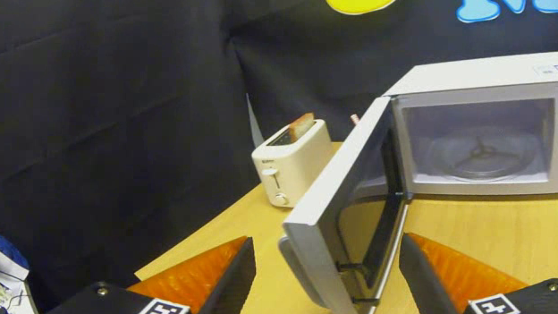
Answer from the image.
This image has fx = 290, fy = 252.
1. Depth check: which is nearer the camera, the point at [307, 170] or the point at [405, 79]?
The point at [405, 79] is nearer the lens.
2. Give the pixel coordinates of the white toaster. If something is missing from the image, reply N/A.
[291, 159]
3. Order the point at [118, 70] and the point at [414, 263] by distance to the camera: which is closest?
The point at [414, 263] is nearer the lens.
